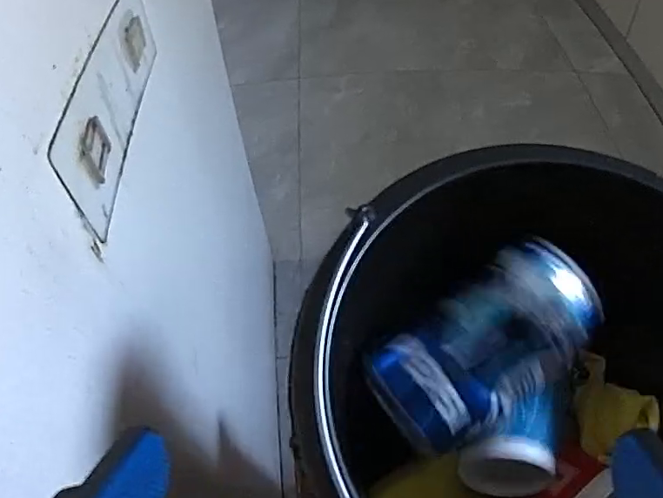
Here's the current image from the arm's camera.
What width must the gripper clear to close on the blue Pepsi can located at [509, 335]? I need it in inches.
2.6 inches
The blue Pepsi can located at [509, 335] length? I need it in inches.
4.9 inches
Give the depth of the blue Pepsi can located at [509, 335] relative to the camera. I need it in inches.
10.4 inches
